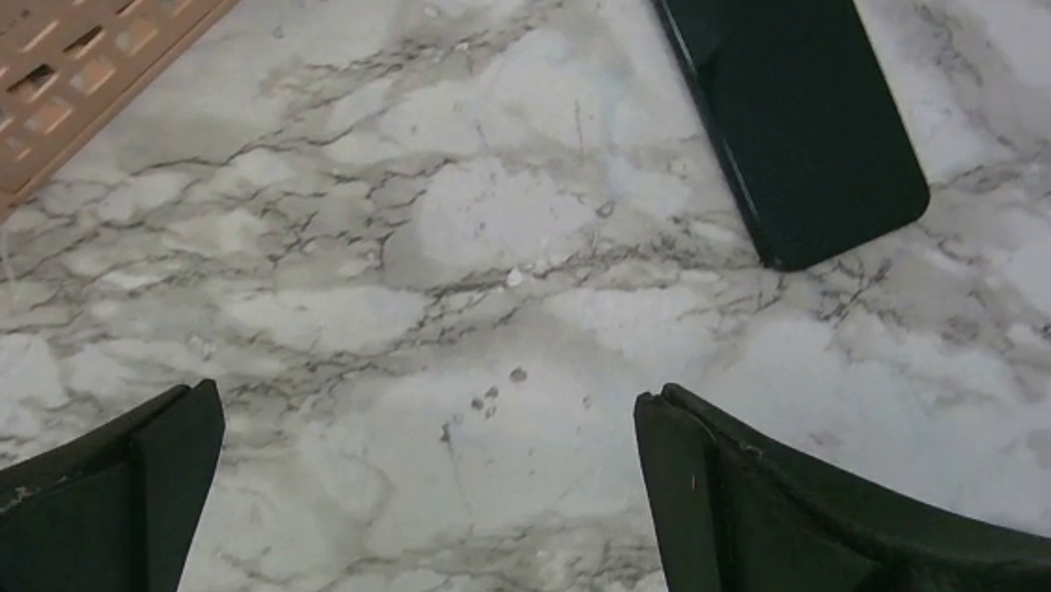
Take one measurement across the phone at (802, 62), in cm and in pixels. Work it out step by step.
True size ≈ 7.1 cm
Opposite edges: (698, 105), (866, 37)
Size in the image = sqrt((866 - 698)^2 + (105 - 37)^2) = 181 px
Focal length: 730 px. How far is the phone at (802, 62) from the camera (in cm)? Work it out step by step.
Depth = focal length * true size / size in the image = 730 * 7.1 / 181 = 28.6 cm
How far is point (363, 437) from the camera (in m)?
0.279
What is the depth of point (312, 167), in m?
0.280
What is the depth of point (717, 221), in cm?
28.6
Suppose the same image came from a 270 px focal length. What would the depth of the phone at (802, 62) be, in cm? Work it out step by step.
Depth = focal length * true size / size in the image = 270 * 7.1 / 181 = 10.6 cm
